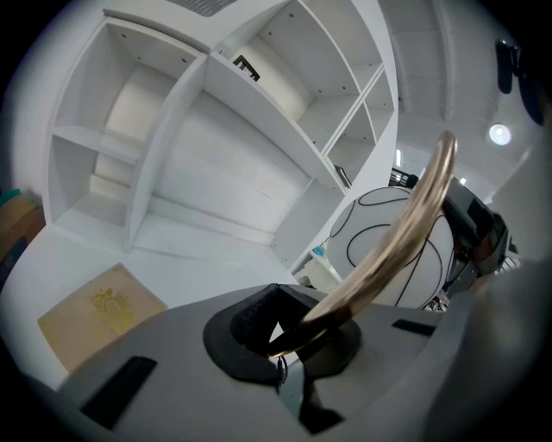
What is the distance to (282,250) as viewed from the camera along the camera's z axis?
75.9 centimetres

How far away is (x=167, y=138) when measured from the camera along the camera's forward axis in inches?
12.56

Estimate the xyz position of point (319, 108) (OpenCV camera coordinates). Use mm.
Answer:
(184, -481, 442)

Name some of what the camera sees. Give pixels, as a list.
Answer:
- round white globe shade [362, 228]

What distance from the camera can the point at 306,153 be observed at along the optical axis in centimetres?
42.0

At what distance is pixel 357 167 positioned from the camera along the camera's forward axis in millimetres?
556

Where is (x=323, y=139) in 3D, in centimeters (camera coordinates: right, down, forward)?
(16.1, -27.6, 38.7)

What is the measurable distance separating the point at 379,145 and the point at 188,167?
0.89m

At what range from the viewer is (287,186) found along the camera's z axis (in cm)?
70.0

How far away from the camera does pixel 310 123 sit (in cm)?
45.2

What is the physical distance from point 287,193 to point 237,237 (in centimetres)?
37.1

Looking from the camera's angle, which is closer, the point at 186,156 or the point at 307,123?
the point at 186,156

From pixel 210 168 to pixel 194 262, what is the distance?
354mm

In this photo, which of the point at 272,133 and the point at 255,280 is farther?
the point at 255,280

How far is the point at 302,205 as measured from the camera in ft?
2.44

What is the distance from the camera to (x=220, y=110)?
0.36 meters

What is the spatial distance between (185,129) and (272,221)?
61.8 cm

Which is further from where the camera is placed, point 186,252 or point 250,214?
point 250,214
